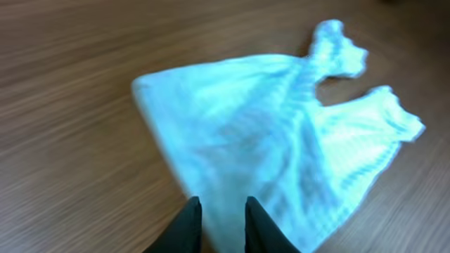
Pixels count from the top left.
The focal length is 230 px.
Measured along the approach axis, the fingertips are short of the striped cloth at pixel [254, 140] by 11.3cm.
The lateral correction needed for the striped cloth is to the right.
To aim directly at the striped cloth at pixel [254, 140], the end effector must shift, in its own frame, down.
